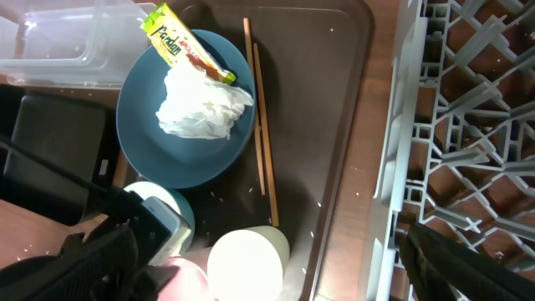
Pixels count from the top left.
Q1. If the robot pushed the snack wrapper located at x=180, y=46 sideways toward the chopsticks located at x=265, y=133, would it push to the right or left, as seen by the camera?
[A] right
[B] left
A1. [A]

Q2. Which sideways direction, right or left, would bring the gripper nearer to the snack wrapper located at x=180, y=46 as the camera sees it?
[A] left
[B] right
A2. [A]

